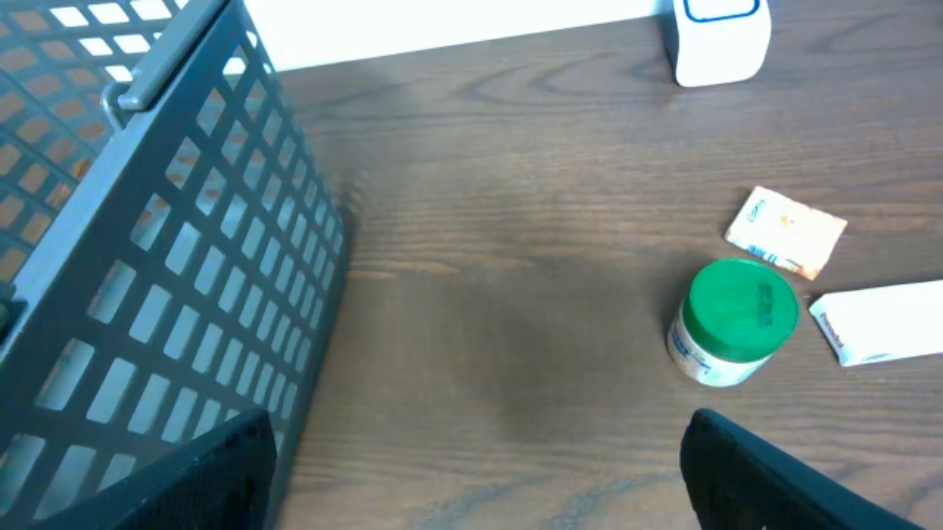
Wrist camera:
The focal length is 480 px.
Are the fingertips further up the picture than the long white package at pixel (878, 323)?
No.
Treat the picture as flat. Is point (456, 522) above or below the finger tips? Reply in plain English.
In the picture, point (456, 522) is below the finger tips.
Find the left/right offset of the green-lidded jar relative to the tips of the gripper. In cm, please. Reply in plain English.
That's 16.5 cm right.
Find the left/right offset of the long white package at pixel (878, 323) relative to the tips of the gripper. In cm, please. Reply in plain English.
That's 29.4 cm right.
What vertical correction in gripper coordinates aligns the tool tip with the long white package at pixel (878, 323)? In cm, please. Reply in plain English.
The gripper should go 11.7 cm down.
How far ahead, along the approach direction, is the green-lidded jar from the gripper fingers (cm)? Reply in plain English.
18.6 cm more.
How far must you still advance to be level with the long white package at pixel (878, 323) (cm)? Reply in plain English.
Roughly 22.1 cm ahead of the tips.
